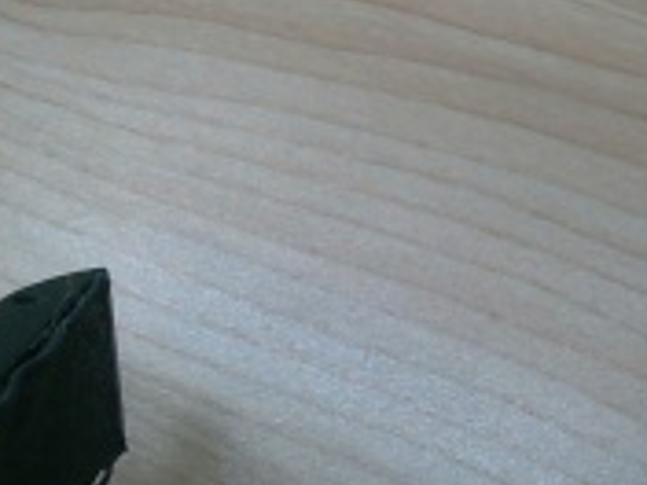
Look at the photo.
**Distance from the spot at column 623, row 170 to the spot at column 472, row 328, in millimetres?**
Looks like 33 millimetres.

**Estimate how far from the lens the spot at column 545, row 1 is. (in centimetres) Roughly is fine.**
13 centimetres or so.

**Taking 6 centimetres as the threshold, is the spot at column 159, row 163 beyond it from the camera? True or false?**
True.

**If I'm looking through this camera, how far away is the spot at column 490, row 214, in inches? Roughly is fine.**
5 inches.

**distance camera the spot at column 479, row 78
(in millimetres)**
The camera is 126 millimetres from the spot at column 479, row 78.

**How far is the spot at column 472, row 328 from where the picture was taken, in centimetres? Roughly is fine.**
Its depth is about 11 centimetres.

